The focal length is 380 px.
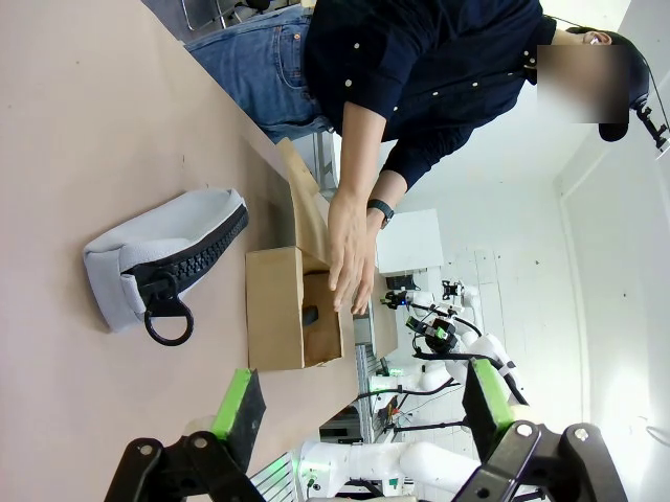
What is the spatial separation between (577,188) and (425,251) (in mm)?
1678

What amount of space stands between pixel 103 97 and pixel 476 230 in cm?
342.4

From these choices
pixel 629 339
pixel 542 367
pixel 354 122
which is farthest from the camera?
pixel 542 367

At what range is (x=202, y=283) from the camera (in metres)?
0.455

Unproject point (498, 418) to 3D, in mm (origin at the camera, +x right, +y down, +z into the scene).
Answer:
(48, 48, 98)

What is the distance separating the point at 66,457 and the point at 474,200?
141.42 inches

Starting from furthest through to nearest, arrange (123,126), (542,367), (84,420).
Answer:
(542,367) > (123,126) > (84,420)

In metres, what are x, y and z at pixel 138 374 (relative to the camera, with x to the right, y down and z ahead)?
(-0.192, 0.115, 0.322)

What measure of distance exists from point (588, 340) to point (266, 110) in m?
3.405

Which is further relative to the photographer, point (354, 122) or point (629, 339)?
point (629, 339)

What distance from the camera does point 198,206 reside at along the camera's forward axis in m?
0.374

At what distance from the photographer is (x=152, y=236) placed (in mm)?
286

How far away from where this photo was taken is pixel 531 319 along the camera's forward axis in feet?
10.272

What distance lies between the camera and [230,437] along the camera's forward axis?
0.102 m

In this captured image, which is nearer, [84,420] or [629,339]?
[84,420]

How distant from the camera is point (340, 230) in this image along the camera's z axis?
0.592 m

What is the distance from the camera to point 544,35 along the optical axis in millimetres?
581

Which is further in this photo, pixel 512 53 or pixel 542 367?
pixel 542 367

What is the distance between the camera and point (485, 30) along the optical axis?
0.578m

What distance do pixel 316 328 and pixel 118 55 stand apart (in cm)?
60.2

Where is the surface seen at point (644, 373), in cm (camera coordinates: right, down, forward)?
(212.0, 80.8, 189.0)

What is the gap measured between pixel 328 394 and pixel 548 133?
255.6 cm

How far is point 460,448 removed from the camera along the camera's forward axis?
3.097m
